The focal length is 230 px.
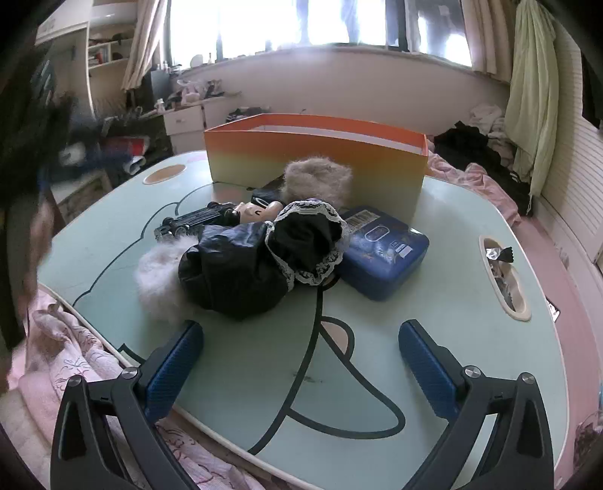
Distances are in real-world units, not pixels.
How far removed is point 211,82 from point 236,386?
76.08 inches

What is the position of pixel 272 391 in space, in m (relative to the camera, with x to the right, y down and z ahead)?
(-0.013, 0.062, 0.094)

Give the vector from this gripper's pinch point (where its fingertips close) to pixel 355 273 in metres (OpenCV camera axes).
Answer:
(0.031, -0.027, 0.007)

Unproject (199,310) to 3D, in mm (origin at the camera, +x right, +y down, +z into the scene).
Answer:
(-62, 32, 128)

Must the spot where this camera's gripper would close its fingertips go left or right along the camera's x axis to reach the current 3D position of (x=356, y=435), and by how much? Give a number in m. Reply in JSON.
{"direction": "right", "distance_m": 0.023}

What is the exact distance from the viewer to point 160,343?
4.27 inches

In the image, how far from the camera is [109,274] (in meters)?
0.149

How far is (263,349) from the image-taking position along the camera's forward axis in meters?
0.111

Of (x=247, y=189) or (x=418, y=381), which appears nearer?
(x=418, y=381)

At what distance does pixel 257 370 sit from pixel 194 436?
0.154 ft

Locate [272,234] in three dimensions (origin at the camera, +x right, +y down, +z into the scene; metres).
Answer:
(-0.015, -0.011, 0.117)

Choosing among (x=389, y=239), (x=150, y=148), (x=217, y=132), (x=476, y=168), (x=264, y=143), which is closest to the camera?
(x=389, y=239)

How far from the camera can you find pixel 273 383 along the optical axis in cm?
9.7

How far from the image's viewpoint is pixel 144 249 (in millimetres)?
173

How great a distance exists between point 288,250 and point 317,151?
98 mm

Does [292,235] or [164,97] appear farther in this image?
[164,97]

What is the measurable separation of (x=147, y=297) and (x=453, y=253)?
8.67 inches

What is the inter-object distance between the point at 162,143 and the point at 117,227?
167.5cm

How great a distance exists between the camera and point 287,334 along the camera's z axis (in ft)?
0.387

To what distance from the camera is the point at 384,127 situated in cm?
24.0

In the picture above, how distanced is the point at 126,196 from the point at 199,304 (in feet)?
0.962

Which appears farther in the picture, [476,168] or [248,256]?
[476,168]

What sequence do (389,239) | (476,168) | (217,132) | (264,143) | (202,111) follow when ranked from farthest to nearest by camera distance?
(202,111) > (476,168) > (217,132) > (264,143) > (389,239)

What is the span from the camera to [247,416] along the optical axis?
8.4cm

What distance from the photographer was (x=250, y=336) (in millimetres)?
117

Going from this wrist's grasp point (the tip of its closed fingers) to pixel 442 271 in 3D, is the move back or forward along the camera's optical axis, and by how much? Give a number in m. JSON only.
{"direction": "forward", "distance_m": 0.021}

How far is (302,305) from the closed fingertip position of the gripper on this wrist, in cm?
0.9
